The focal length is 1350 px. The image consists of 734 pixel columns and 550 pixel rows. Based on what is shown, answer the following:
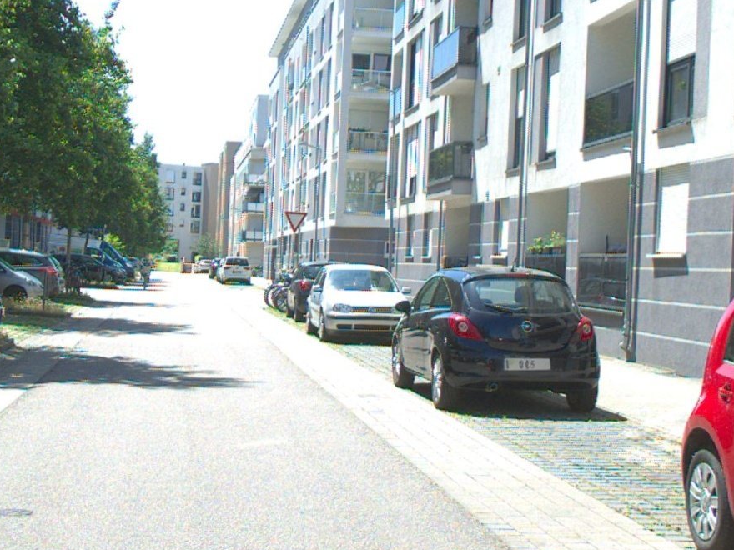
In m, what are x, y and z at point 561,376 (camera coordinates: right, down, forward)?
(1.99, 1.00, 14.20)

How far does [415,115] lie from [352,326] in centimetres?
1964

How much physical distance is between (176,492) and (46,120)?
26.0m

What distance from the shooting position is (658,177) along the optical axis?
22160 mm

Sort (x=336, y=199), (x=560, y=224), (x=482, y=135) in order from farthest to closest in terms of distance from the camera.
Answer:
(x=336, y=199), (x=482, y=135), (x=560, y=224)

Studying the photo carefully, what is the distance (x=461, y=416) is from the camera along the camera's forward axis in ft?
44.6

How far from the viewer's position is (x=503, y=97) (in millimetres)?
32627

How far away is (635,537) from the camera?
7801mm

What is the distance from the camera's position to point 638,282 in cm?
2293

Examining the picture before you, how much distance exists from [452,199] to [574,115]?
11191mm

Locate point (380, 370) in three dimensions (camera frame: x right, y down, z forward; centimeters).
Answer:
(19, 128, 1917)

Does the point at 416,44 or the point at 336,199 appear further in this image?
the point at 336,199

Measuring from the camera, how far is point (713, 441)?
7.78 metres

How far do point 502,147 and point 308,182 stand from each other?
4655cm

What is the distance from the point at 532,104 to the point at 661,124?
7.90 meters

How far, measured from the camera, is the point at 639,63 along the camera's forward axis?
75.1ft

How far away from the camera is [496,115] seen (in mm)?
33051

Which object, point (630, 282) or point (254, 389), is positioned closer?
point (254, 389)

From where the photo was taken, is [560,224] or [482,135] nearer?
[560,224]

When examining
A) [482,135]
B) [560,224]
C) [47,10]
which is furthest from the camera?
[482,135]

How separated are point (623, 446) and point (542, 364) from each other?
253 centimetres

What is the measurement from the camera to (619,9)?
24366 mm

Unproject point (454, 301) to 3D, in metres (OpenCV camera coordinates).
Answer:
(0.91, 0.26, 14.25)
